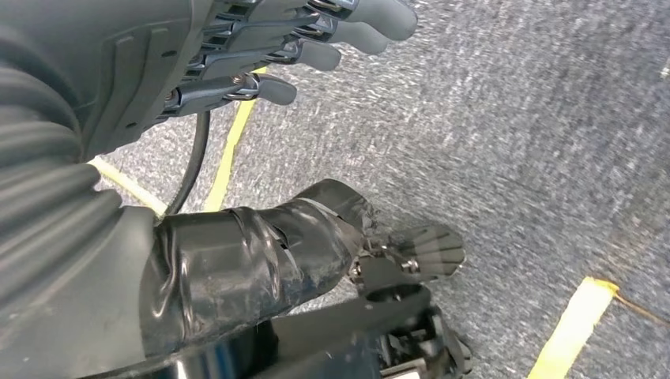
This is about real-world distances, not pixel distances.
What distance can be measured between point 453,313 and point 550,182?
167 mm

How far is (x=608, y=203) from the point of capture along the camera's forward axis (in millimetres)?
308

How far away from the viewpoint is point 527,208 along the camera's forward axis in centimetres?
33.5

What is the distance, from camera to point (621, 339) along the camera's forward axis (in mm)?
306

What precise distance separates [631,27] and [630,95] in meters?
0.061

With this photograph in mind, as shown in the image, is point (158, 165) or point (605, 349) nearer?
point (605, 349)

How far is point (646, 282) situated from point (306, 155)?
1.190 feet

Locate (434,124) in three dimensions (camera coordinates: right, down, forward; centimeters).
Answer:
(10.7, -6.8, 37.1)

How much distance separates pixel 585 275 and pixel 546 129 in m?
0.142

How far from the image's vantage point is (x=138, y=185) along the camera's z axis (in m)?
0.562

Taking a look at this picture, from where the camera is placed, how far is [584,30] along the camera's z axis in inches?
12.37

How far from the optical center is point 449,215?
0.365 m

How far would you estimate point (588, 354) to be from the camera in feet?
1.037

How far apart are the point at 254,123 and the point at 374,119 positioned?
170 millimetres

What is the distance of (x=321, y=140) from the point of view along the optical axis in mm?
426

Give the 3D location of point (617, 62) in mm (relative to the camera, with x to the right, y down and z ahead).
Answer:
(254, -112, 304)

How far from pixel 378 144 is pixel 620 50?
0.780 feet

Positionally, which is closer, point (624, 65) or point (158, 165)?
point (624, 65)

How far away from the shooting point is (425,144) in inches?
14.76

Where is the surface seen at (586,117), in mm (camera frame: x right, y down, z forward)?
(234, -65, 315)
